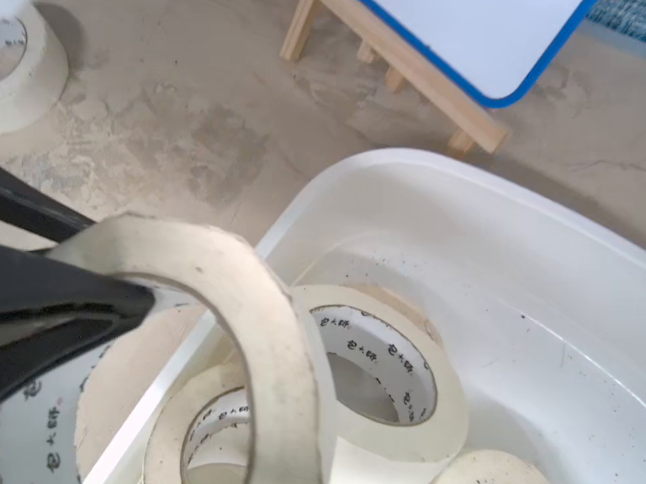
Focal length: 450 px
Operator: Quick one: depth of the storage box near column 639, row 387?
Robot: Depth: 325 millimeters.
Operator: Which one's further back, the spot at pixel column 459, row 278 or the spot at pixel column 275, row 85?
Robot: The farther one is the spot at pixel column 275, row 85.
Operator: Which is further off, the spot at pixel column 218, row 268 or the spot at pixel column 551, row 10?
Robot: The more distant is the spot at pixel column 551, row 10.
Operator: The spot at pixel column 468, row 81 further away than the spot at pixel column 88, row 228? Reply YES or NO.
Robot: YES
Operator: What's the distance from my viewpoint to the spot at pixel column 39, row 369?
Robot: Depth: 109 millimeters.
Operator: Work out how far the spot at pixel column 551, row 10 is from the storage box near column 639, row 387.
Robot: 240 millimeters
